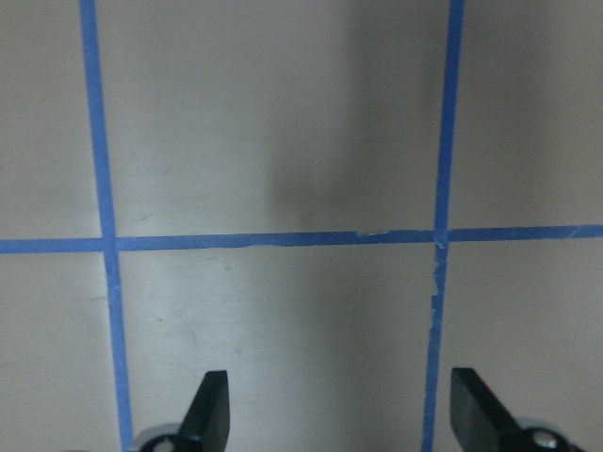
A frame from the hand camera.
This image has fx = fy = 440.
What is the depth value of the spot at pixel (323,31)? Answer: It's roughly 28.8 centimeters from the lens.
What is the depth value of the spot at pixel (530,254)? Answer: It's roughly 33.0 centimeters from the lens.
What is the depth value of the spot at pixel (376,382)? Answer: It's roughly 34.4 centimeters from the lens.
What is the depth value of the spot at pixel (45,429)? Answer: It's roughly 33.3 centimeters from the lens.
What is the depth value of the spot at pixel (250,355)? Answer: It's roughly 33.2 centimeters from the lens.
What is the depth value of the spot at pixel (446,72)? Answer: It's roughly 29.9 centimeters from the lens.
